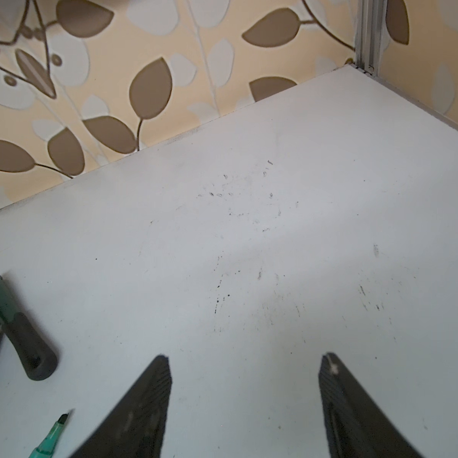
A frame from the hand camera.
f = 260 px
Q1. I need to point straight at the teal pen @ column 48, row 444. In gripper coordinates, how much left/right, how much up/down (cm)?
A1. 16.4 cm left, then 16.6 cm down

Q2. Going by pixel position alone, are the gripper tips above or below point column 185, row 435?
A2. above

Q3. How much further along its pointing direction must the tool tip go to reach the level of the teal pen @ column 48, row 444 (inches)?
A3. approx. 2.1 in

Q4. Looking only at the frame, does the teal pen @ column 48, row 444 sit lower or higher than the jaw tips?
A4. lower

